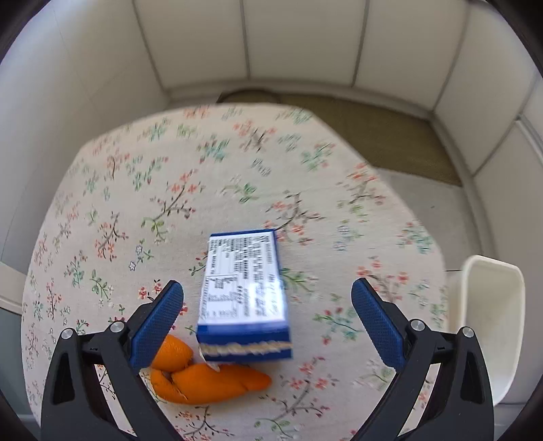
1. Is the white printed label's width under 0.03 metres? (Y/N)
N.
2. Using depth, how far is the white printed label at (242, 290) from the blue box at (244, 316)? No need to be exact.
Somewhere around 0.02 metres.
3. At what distance from the camera does the white printed label appear? No need to be exact.
0.13 metres or so.
4. What distance is the blue box from the camera at? No need to be exact.
Roughly 0.12 metres from the viewpoint.
